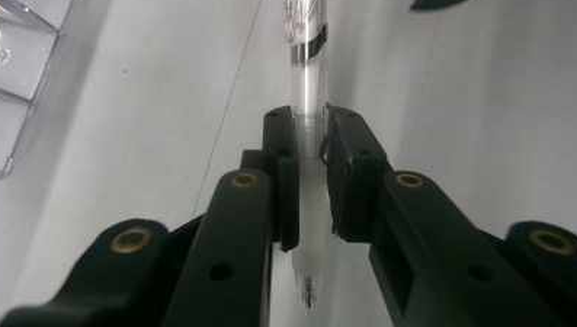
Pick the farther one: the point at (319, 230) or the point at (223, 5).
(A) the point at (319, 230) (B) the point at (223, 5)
B
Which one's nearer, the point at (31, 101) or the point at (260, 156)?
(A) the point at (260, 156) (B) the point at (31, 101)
A
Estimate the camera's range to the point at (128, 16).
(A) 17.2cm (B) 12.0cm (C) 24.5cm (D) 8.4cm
A
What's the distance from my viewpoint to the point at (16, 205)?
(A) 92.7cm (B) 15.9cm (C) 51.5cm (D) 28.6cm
B
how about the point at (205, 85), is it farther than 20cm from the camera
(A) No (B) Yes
A
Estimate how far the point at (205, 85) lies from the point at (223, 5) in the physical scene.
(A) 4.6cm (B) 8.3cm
A
